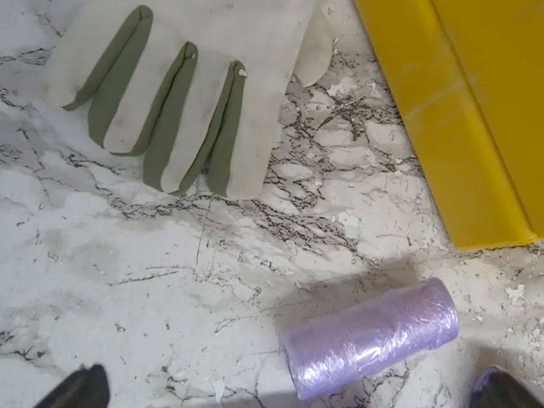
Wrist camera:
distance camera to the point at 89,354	24.9 cm
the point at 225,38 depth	27.6 cm
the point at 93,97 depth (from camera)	26.2 cm
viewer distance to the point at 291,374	24.1 cm
